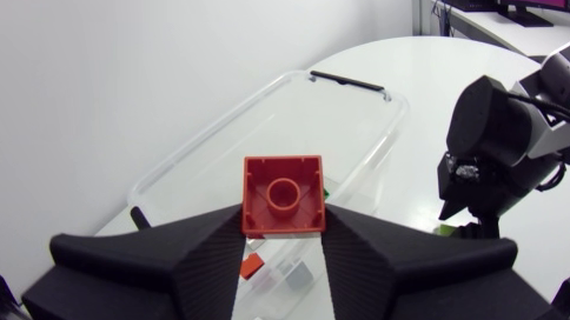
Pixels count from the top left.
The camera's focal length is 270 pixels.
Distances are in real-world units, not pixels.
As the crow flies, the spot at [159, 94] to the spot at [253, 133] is 11 inches.
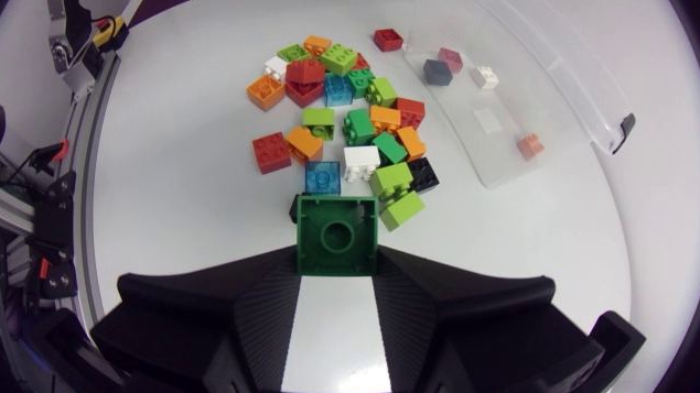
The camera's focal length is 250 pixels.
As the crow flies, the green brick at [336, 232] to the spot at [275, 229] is 5 inches.
